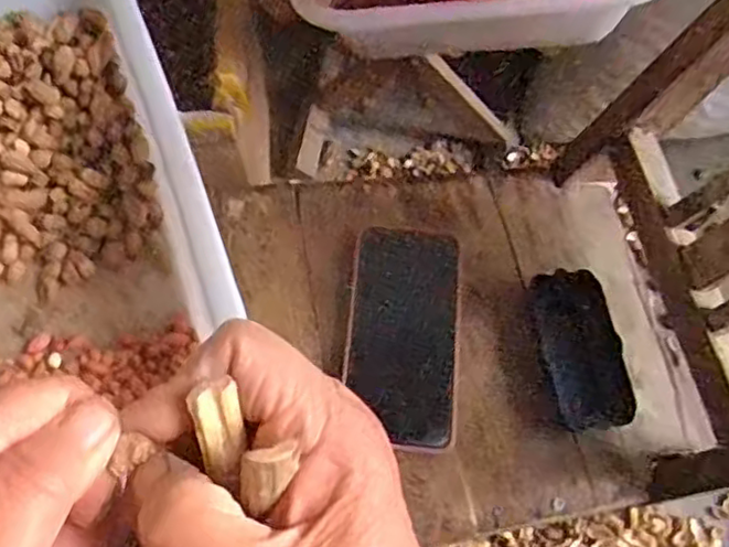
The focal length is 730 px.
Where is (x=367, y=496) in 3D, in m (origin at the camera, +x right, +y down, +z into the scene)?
(0.001, 0.059, 0.193)

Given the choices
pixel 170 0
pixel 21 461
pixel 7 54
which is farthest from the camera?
pixel 170 0

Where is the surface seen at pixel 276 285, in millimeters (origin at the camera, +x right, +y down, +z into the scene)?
(-68, 9, 553)

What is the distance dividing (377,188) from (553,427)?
8.78 inches

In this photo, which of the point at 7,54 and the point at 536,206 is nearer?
the point at 7,54

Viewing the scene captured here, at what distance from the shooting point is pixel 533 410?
1.701 feet

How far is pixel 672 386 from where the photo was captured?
53.1 centimetres

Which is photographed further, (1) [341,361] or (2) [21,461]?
(1) [341,361]

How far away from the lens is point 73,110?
492 mm

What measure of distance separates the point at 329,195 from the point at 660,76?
0.251 meters

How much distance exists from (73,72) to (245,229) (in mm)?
170

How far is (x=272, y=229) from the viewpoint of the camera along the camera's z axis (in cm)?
57.0

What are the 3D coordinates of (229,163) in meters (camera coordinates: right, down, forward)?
(-0.123, -0.100, 0.658)

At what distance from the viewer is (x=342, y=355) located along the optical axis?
520 mm

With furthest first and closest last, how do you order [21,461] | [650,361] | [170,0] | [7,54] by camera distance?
[170,0] > [650,361] > [7,54] > [21,461]

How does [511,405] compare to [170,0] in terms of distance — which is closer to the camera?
[511,405]

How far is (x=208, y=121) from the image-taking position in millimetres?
611

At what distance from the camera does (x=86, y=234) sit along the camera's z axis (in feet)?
1.590

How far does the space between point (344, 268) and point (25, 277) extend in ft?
0.737

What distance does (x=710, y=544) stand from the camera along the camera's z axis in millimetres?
761

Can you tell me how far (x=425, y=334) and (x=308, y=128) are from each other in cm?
47.5

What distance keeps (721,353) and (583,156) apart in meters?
0.184

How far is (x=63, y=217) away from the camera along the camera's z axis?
0.484 m
